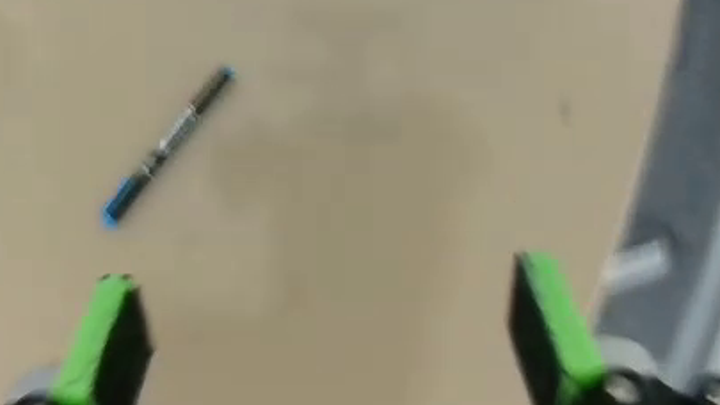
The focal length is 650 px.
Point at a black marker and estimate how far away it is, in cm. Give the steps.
Position in the image: (132, 187)
Opposite edges: (105, 222), (228, 68)
Span in pixels = √((228 − 105)² + (222 − 68)²) = 197 px
True span ≈ 13.2 cm
Distance = focal length × true span ÷ span in pixels = 650 × 13.2 ÷ 197 = 43.6 cm
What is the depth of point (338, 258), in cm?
43.1
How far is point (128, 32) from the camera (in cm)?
41.4
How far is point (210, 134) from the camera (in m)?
0.420
